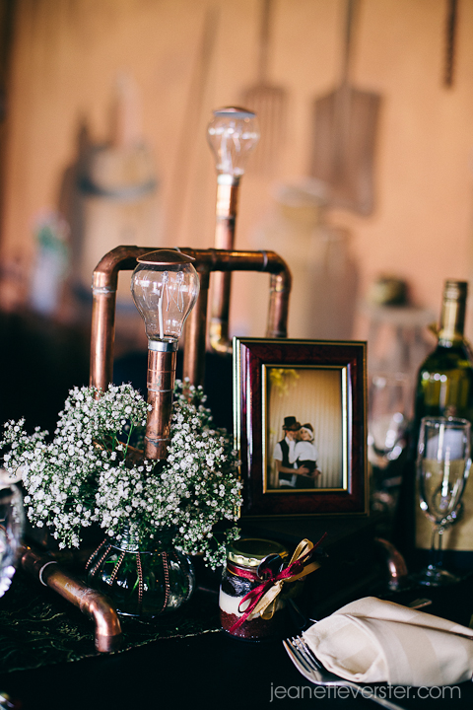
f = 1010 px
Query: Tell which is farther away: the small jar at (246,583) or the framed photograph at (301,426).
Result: the framed photograph
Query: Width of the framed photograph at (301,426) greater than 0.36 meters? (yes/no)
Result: no
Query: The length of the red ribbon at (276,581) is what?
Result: 0.135 meters
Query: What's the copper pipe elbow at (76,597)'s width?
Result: 0.023 meters
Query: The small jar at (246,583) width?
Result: 0.062 meters
